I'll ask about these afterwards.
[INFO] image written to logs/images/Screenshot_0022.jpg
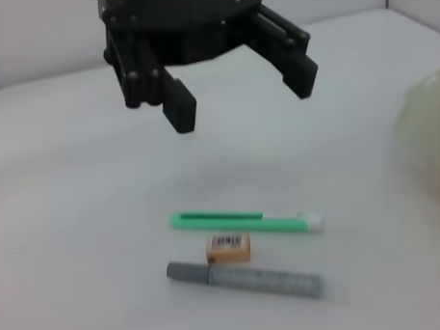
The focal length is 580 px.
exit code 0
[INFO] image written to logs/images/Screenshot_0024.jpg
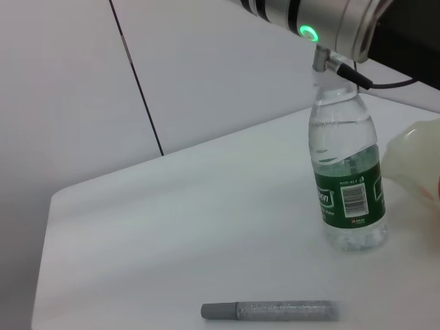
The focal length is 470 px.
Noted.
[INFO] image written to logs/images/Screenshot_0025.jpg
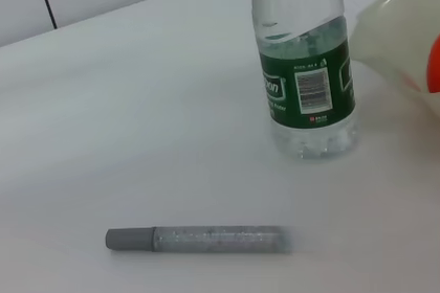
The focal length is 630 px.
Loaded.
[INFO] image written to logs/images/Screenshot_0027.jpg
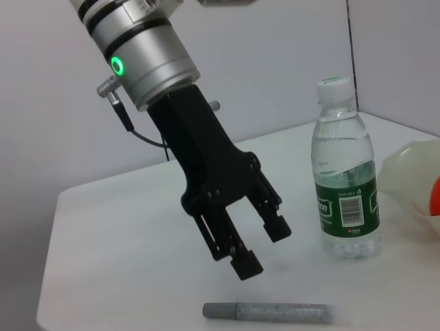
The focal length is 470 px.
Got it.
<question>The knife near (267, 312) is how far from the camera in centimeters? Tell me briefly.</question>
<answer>About 40.0 cm from the camera.</answer>
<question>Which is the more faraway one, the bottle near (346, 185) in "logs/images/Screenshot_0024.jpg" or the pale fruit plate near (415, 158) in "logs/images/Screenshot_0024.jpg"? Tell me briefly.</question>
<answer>Farther: the pale fruit plate</answer>
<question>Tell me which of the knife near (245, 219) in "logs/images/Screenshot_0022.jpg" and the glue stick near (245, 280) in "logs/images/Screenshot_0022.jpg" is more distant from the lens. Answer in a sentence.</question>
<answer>The knife sits farther back.</answer>
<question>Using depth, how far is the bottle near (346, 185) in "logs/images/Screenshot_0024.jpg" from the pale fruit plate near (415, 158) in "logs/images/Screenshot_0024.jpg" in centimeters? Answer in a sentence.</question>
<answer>I'd say 15.2 cm.</answer>
